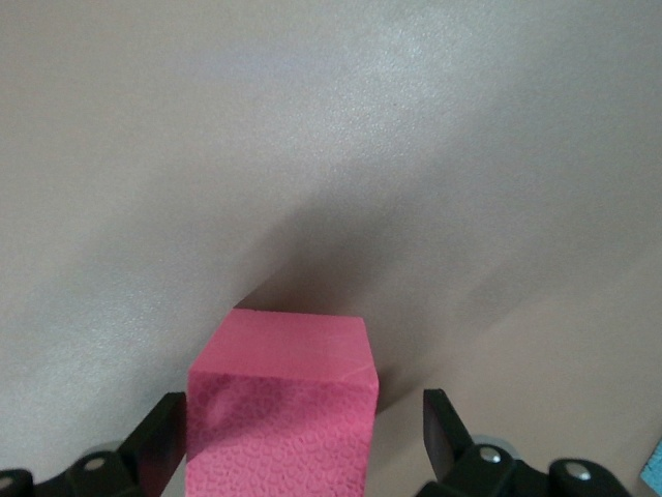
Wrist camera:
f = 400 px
Question: The pink block at (283,385), left or right of the fingertips, and how much? Roughly is fine. Write numbers in words.
Answer: left by five millimetres

Question: Distance of the pink block at (283,385) from the lens? Roughly is fine. Write numbers in words.
Answer: one hundred twenty-four millimetres

